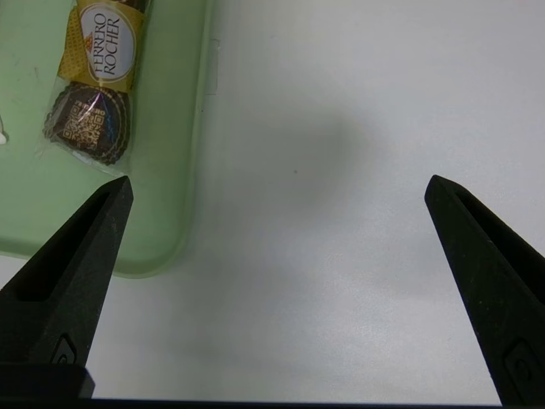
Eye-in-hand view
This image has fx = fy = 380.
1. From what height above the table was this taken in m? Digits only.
0.217
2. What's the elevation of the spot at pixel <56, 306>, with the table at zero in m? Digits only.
0.156
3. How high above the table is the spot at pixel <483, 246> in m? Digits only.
0.128
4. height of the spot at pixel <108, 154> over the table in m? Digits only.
0.023
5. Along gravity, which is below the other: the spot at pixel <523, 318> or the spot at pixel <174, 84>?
spot at pixel <174, 84>
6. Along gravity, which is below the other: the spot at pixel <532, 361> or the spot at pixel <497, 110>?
spot at pixel <497, 110>
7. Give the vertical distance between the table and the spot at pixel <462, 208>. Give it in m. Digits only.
0.117
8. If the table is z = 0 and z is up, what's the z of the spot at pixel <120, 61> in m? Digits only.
0.032
